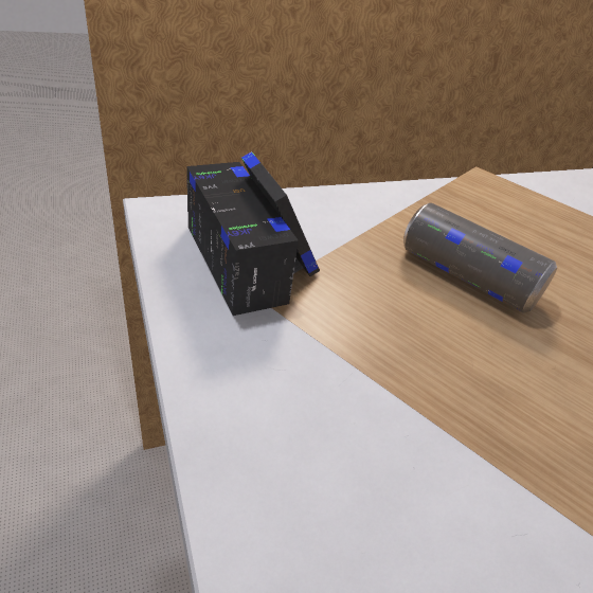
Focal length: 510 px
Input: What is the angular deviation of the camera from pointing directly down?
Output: approximately 50°
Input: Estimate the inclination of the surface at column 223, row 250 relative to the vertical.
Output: approximately 0°
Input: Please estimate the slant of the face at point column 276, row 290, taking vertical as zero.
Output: approximately 0°
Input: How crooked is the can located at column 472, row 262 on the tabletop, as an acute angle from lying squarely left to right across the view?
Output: approximately 41°
